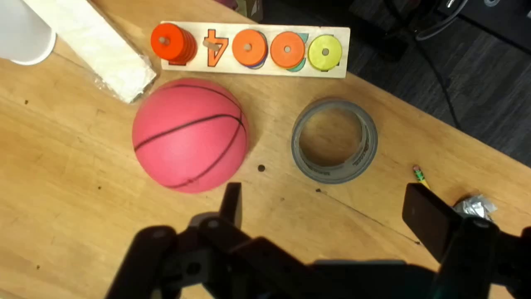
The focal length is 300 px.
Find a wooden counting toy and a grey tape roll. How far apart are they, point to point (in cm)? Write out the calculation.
Wooden counting toy: pixel (255, 50), depth ≈ 32.5 cm
Grey tape roll: pixel (334, 141), depth ≈ 37.3 cm
Gap in the image plane ≈ 13.5 cm
Depth gap = 37.3 − 32.5 = 4.8 cm
Total distance = √(gap in the image plane² + depth gap²) = √(13.5² + 4.8²) = 14.3 cm
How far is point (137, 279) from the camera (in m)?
0.086
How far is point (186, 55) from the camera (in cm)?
33.2
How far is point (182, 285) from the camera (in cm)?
11.3
